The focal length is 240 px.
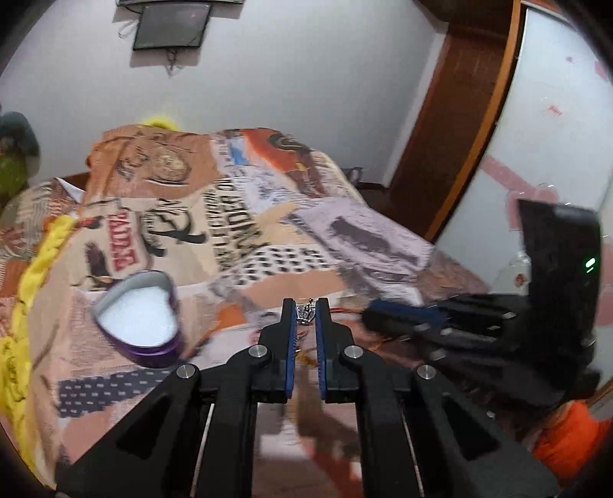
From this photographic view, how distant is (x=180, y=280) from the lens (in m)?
0.257

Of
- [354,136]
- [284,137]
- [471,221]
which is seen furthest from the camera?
[354,136]

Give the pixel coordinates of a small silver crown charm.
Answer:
(305, 312)

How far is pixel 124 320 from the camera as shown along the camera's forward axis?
0.171 m

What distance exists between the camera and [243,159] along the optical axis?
718 millimetres

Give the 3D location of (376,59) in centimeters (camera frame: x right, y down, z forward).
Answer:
(53.2, -144.8, 132.6)

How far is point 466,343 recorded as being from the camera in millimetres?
99

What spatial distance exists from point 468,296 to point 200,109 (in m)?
1.506

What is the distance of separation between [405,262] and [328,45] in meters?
1.588

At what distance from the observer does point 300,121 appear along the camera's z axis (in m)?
1.495

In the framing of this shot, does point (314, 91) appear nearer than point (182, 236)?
No

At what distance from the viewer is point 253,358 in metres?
0.075

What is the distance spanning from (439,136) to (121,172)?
2.138 meters

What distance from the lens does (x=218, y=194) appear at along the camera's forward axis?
0.402 metres

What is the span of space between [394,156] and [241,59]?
1.673 meters

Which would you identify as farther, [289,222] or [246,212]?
[246,212]

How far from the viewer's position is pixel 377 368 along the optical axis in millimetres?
68

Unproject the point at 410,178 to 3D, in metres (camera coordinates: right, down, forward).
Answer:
(0.968, -0.643, 1.999)
